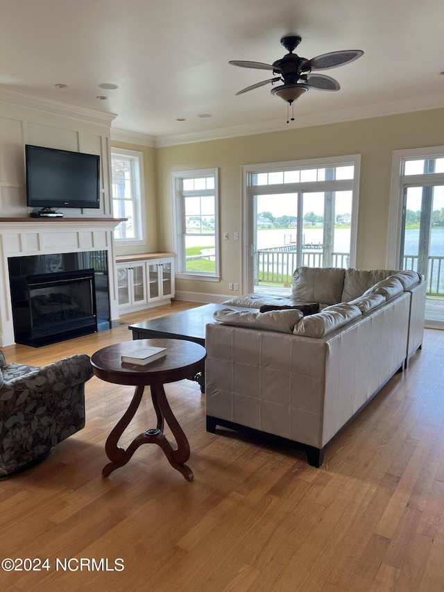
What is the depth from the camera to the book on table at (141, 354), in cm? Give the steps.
Edge pixels: (125, 363), (165, 347)
True span across the view ~ 23.4 cm
Apparent span = sqrt((165 - 125)**2 + (363 - 347)**2) = 43 px
Focal length ~ 430 px
Depth = focal length * true span / apparent span = 430 * 23.4 / 43 = 234.0 cm
